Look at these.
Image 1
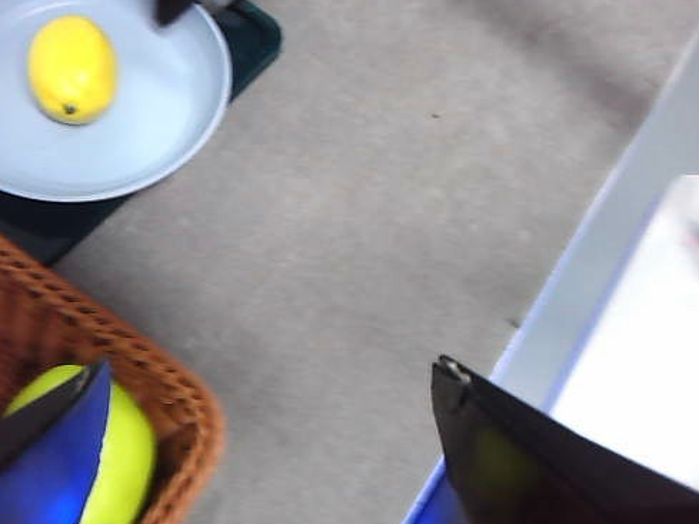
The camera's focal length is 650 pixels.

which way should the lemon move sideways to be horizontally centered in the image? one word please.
right
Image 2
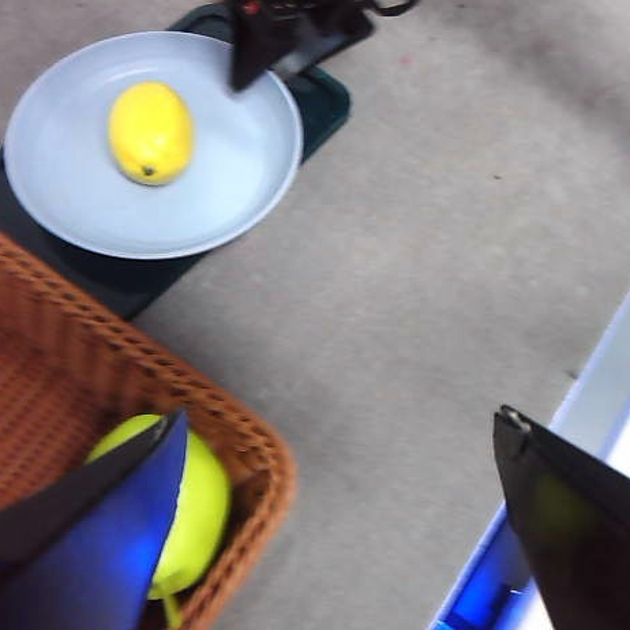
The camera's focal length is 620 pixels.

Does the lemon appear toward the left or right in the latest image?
left
